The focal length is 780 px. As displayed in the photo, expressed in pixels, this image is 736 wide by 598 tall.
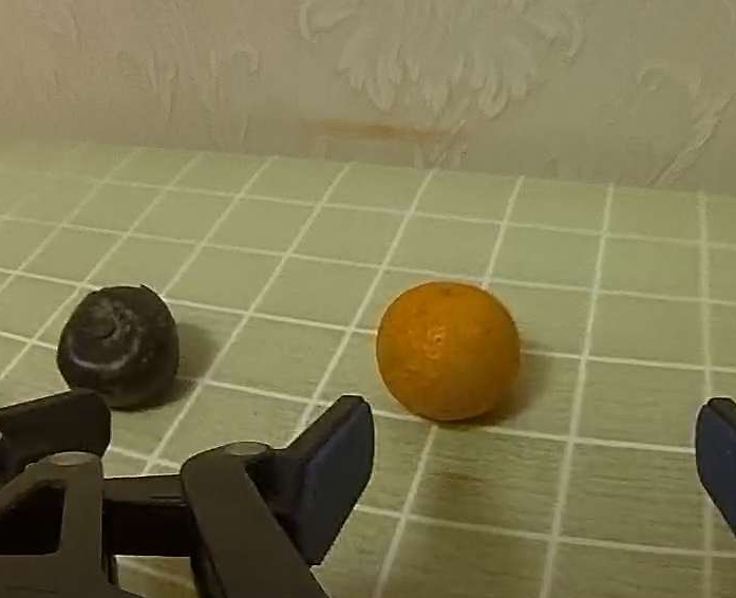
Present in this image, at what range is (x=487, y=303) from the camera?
8.50 inches

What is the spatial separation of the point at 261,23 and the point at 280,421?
0.211m

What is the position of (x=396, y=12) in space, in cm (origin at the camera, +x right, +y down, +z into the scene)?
(1.0, -12.7, 33.5)

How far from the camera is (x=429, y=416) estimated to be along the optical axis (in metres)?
0.220

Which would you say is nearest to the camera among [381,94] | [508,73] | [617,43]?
[617,43]

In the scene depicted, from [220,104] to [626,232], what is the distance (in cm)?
21.9

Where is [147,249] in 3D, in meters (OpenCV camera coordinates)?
(-0.091, -0.018, 0.316)

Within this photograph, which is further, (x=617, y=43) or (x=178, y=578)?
(x=617, y=43)

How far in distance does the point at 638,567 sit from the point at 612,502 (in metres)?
0.022

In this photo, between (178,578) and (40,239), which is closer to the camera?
(178,578)

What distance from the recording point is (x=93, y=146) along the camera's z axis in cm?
39.8

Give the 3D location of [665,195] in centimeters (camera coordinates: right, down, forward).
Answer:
(12.3, -4.2, 30.8)

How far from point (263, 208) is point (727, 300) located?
0.189 m

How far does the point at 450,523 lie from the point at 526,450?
3.2 centimetres

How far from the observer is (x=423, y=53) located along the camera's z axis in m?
0.343

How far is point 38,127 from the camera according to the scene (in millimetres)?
449

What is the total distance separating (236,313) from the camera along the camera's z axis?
10.90 inches

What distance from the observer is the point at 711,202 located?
11.86 inches

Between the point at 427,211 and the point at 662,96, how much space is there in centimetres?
11.5

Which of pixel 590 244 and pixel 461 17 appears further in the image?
pixel 461 17

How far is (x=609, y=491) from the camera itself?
0.197 m

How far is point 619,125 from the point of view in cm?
33.1

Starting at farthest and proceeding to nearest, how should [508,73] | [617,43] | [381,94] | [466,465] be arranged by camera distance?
[381,94] > [508,73] > [617,43] > [466,465]
